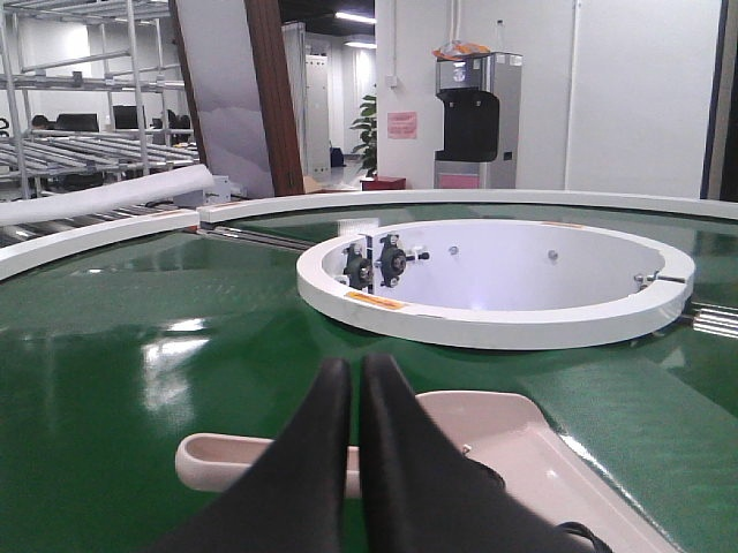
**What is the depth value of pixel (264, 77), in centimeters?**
190.7 cm

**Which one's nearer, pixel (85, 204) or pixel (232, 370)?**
Pixel (232, 370)

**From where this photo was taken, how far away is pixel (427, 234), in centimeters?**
115.5 cm

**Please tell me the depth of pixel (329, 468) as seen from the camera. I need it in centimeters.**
7.6 cm

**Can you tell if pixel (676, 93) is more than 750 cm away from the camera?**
Nope

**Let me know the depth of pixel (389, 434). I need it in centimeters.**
8.5 cm

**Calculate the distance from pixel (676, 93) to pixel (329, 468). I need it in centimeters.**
374.6 cm

